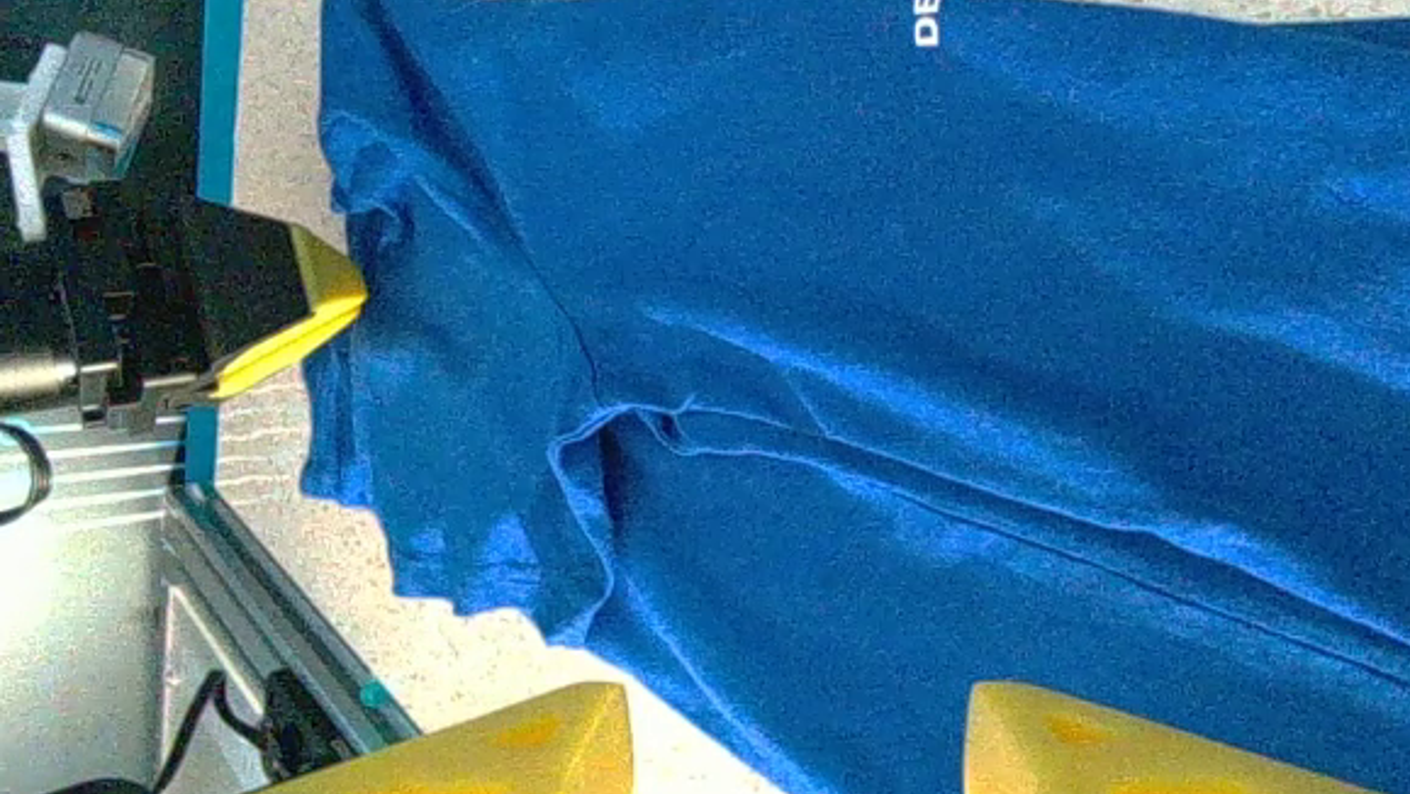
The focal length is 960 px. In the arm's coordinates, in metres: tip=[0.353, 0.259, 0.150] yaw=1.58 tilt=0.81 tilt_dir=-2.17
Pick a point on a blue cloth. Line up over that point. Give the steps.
Blue cloth: at (853, 373)
Going straight down, the gripper lands at: (1216, 525)
Error right in the image ≈ -0.087 m
Error up in the image ≈ 0.030 m
Image right, in the arm's axes = (cos(yaw), sin(yaw)) = (cos(1.58), sin(1.58)) = (-0.009, 1.000)
Image up, in the arm's axes = (-sin(yaw), cos(yaw)) = (-1.000, -0.009)
Move = error right × image right + error up × image up = -0.087 × (-0.009, 1.000) + 0.030 × (-1.000, -0.009) = (-0.029, -0.087) m
Goal = tip + move = (0.353, 0.259) + (-0.029, -0.087) = (0.324, 0.172) m
Distance to move = √((-0.029)² + (-0.087)²) = 0.092 m
Lined up before the move (within 0.02 m)? 0.092 ≥ 0.02, so no
